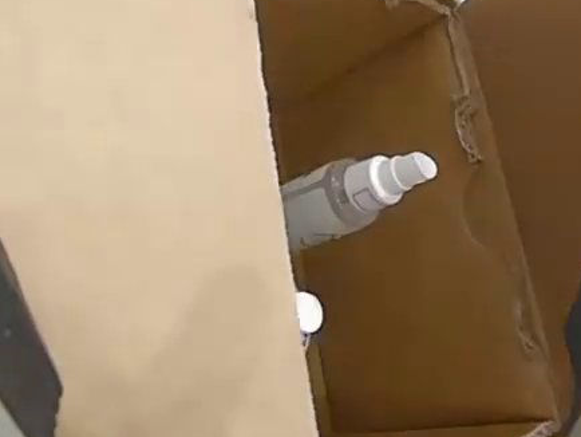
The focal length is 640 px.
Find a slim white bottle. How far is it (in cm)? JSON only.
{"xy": [340, 196], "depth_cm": 32.9}
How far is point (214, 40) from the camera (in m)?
0.206
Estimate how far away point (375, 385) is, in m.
0.387
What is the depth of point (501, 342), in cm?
33.0
